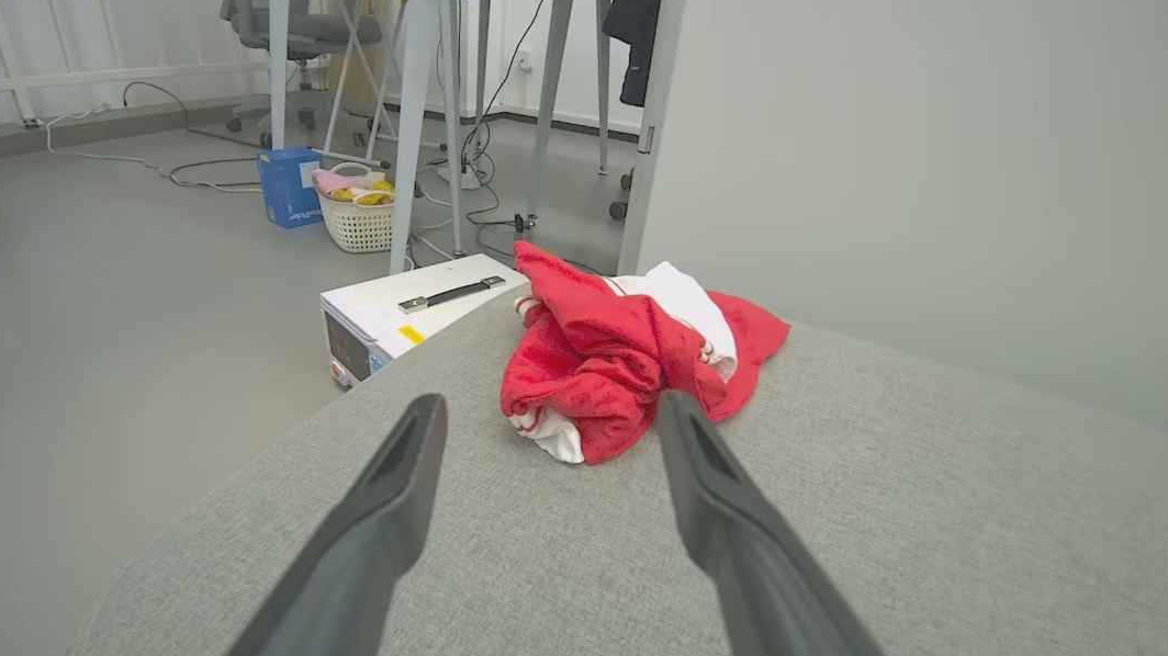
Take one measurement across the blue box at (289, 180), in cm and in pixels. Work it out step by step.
True size ≈ 20.4 cm
Edge pixels: (288, 148), (291, 227)
Apparent size = sqrt((291 - 288)^2 + (227 - 148)^2) = 79 px
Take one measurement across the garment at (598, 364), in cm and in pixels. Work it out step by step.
True size ≈ 14.4 cm
Edge pixels: (519, 344), (744, 403)
Apparent size = sqrt((744 - 519)^2 + (403 - 344)^2) = 233 px
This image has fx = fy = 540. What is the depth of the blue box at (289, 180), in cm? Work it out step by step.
Depth = focal length * true size / apparent size = 540 * 20.4 / 79 = 139.4 cm
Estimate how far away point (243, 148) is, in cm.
215.1
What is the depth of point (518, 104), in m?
2.828
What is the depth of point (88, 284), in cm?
116.7
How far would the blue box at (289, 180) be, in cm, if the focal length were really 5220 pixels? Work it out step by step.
Depth = focal length * true size / apparent size = 5220 * 20.4 / 79 = 1347.9 cm
